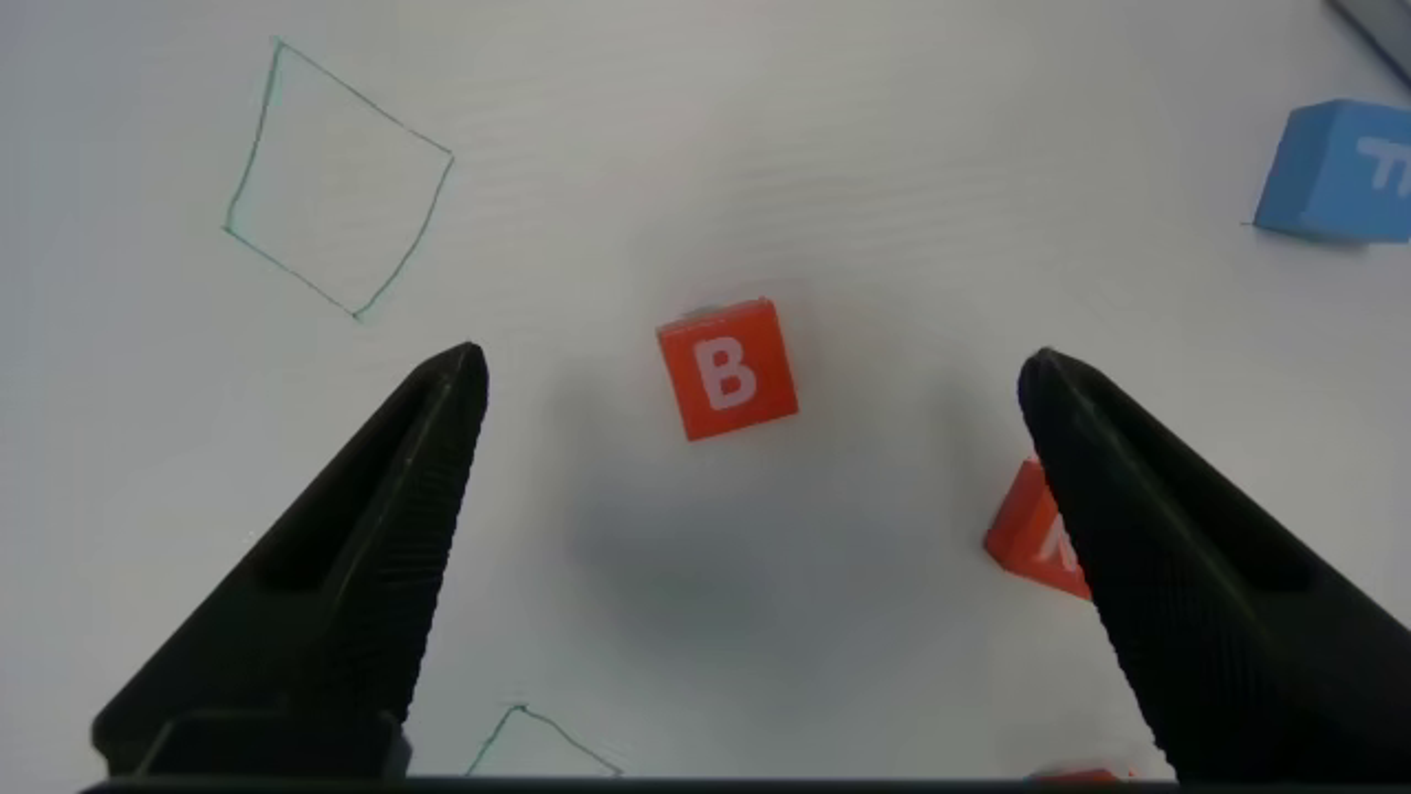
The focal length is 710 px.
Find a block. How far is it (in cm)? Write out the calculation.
Pixel: (722, 349)
Endpoints: (713, 313), (744, 425)
Size in pixels = √((744 - 713)² + (425 - 313)²) = 116 px
Actual size ≈ 2.9 cm
Depth = focal length × actual size / size in pixels = 710 × 2.9 / 116 = 17.8 cm
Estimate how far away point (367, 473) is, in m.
0.09
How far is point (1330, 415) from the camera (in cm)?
20.2
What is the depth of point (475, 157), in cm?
18.0
